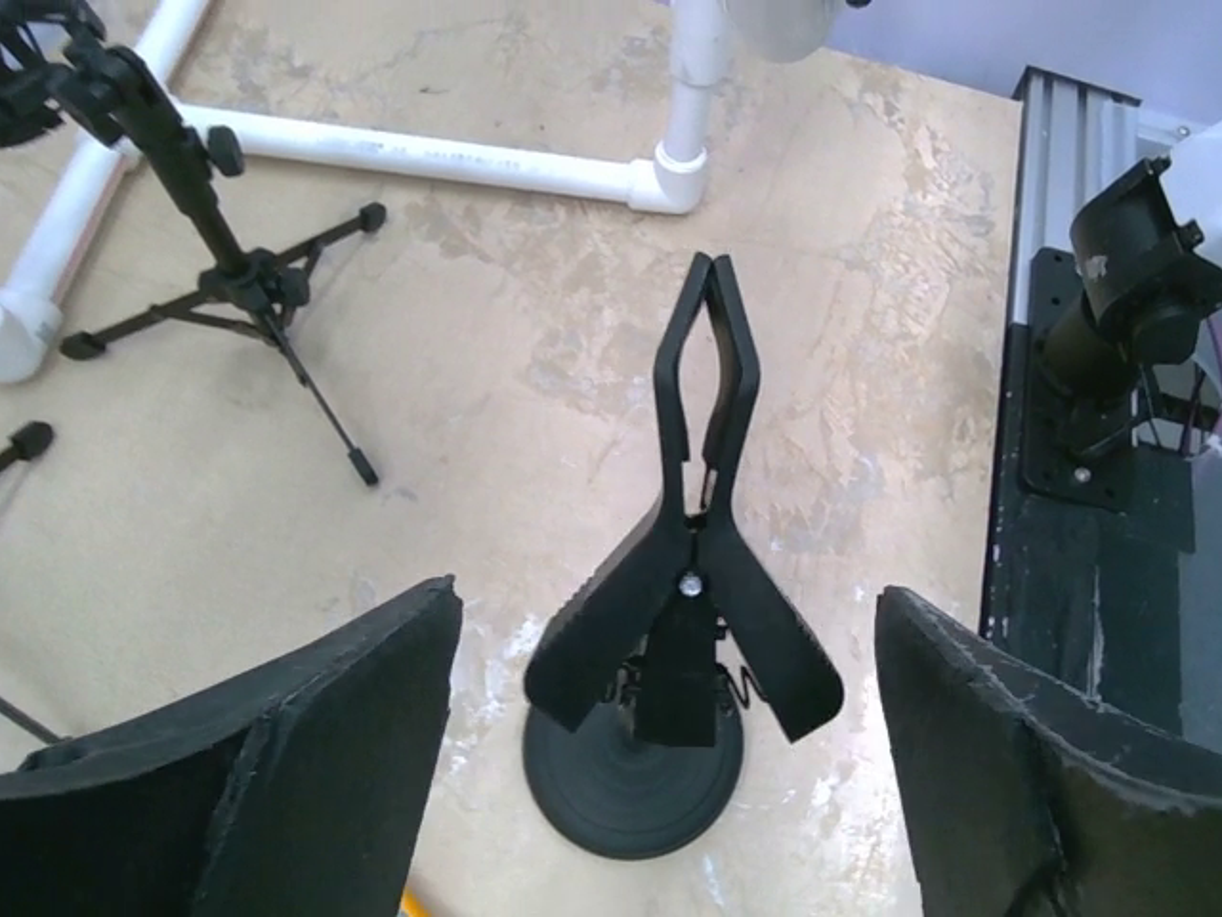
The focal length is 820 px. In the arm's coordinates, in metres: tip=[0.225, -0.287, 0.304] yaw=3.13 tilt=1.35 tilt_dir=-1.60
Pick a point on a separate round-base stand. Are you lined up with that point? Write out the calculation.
Separate round-base stand: at (629, 793)
Spot straight below the gripper: (667, 600)
Error right in the picture ≈ -0.007 m
Error up in the picture ≈ 0.001 m
Picture right, in the arm's axes = (cos(yaw), sin(yaw)) = (cos(3.13), sin(3.13)) = (-1.000, 0.012)
Picture up, in the arm's axes = (-sin(yaw), cos(yaw)) = (-0.012, -1.000)
Move = error right · picture right + error up · picture up = -0.007 · (-1.000, 0.012) + 0.001 · (-0.012, -1.000) = (0.007, -0.001) m
New position = tip + move = (0.225, -0.287) + (0.007, -0.001) = (0.232, -0.288) m
Distance to move = √(0.007² + (-0.001)²) = 0.007 m
Lined up (within 0.02 m)? 0.007 < 0.02, so yes
